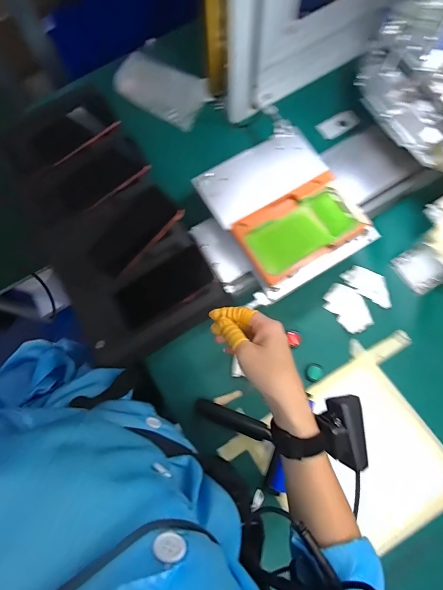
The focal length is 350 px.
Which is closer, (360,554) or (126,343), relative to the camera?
(360,554)

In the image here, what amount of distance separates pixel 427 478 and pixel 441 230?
0.397 m

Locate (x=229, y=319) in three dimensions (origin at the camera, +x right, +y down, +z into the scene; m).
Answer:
(0.009, 0.029, 0.411)

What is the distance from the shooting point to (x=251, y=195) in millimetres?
576

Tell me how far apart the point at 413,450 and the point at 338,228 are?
1.261ft

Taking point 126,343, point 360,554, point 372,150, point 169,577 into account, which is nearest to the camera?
point 169,577

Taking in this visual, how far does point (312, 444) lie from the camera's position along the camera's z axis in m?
0.336

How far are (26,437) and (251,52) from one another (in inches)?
25.76

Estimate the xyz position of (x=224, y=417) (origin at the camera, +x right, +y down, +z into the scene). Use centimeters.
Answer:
(0.4, 21.0, 59.9)

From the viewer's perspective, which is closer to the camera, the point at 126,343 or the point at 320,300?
the point at 126,343

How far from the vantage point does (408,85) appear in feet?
1.525

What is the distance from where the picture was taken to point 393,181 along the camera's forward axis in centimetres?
58.9

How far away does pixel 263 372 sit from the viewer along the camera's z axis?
13.43 inches

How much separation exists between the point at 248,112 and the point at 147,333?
0.496 m

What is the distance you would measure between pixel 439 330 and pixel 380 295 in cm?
12.5

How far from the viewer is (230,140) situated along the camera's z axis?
727 mm

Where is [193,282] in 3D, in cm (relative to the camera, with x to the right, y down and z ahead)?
(-4.7, -2.0, 57.7)

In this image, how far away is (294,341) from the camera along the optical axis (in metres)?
0.615

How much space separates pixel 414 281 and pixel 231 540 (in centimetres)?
51.6

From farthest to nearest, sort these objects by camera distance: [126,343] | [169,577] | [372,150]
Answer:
[372,150] > [126,343] > [169,577]

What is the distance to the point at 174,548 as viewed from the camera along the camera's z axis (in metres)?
0.212

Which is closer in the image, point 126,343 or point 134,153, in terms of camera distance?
point 126,343

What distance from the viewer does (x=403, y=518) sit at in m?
0.552
